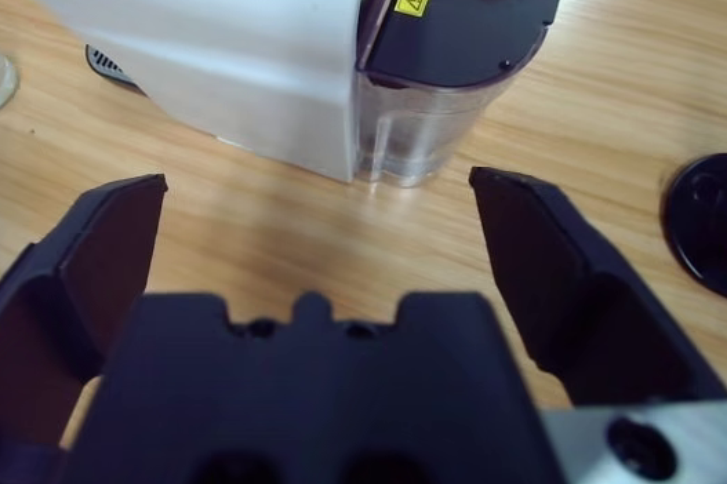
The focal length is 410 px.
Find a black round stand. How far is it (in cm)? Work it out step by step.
Location: (706, 222)
Edges: (700, 157), (700, 283)
Span in pixels = 283 - 157 = 126 px
Actual span ≈ 9.4 cm
Depth = focal length × actual span / span in pixels = 410 × 9.4 / 126 = 30.6 cm
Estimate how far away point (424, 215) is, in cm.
32.6
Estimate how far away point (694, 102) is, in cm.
32.4
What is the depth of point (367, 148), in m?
0.27
